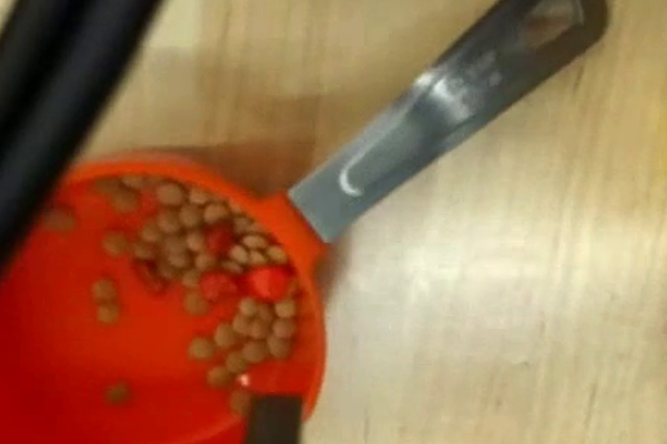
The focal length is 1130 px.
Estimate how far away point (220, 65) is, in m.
0.238
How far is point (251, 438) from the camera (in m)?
0.140
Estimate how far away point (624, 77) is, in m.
0.235
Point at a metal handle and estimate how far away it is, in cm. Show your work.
Pixel: (540, 26)
Endpoints: (424, 70), (478, 129)
Span in pixels = sqrt((478 - 424)^2 + (129 - 70)^2) = 80 px
True span: about 1.6 cm
Depth = focal length * true span / span in pixels = 1130 * 1.6 / 80 = 22.6 cm
